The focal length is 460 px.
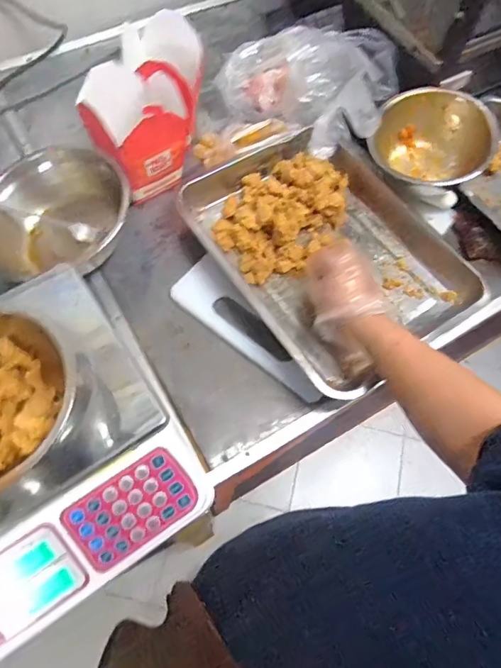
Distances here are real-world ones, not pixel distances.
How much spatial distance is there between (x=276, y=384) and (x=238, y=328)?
0.091 metres

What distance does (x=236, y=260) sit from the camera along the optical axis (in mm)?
645

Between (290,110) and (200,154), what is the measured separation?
160 mm

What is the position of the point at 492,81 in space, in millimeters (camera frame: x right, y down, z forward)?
(461, -480, 868)

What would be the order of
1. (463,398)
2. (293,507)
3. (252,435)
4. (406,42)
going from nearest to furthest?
(463,398), (252,435), (406,42), (293,507)

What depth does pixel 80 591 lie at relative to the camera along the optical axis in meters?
0.447

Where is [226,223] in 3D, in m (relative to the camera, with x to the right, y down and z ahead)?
(-0.035, -0.159, 0.657)

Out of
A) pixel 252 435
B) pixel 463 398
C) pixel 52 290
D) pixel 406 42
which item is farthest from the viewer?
pixel 406 42

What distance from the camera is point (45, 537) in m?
0.438

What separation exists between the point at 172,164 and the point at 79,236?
166 mm

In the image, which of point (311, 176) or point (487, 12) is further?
point (487, 12)

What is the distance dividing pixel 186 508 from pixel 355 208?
50.3 cm

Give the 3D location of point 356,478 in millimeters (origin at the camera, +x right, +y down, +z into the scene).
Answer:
(307, 418, 1321)

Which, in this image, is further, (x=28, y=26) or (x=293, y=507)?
(x=293, y=507)

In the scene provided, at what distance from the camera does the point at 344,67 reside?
71.1 cm

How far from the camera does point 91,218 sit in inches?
26.06

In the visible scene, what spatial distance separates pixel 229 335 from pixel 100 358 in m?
0.171

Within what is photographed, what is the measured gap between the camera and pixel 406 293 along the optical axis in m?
0.645

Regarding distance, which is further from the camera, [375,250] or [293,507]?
[293,507]

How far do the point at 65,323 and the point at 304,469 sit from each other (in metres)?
1.002

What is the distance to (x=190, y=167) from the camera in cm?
70.2

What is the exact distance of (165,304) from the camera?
62.7 cm

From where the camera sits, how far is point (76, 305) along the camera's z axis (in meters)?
0.515
